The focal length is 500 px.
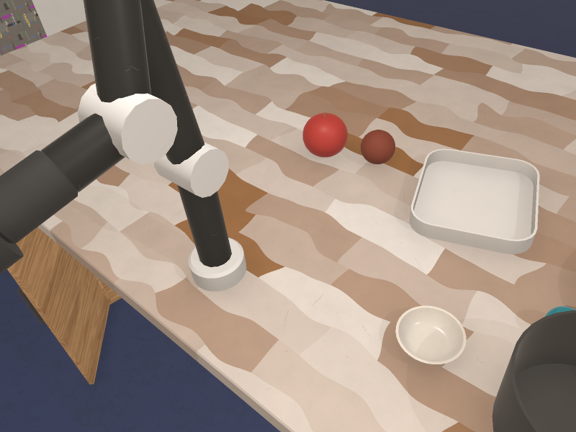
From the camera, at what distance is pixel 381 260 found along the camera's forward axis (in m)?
0.678

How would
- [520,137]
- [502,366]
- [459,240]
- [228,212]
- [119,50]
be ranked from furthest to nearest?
1. [520,137]
2. [228,212]
3. [459,240]
4. [502,366]
5. [119,50]

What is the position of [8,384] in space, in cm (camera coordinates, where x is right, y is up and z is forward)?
(-90.6, -54.5, 160.6)

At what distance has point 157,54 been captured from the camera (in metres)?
0.439

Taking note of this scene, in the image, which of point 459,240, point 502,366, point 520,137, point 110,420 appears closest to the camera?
point 502,366

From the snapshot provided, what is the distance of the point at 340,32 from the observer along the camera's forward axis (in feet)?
4.001

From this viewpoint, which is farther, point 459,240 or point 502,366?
point 459,240

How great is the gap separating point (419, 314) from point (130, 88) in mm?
409

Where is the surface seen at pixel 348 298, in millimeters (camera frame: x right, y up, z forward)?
(77, -106, 636)

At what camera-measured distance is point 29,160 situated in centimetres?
38.5

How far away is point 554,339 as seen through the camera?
51.4cm

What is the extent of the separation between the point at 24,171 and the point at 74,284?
4.129 feet

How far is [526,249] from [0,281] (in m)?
1.936

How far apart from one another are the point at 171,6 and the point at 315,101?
27.62 inches

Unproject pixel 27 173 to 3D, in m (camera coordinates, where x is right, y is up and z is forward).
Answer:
(-0.199, 0.032, 0.379)

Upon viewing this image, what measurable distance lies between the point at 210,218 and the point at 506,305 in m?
0.377

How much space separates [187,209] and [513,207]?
47.2 cm

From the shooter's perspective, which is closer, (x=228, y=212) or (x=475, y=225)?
(x=475, y=225)

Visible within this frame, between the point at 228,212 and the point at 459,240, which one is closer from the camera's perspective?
the point at 459,240

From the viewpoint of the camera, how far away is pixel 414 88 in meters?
1.001

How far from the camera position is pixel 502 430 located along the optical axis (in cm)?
47.4

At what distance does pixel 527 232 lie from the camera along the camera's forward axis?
69.0 cm

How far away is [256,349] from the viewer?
592 millimetres
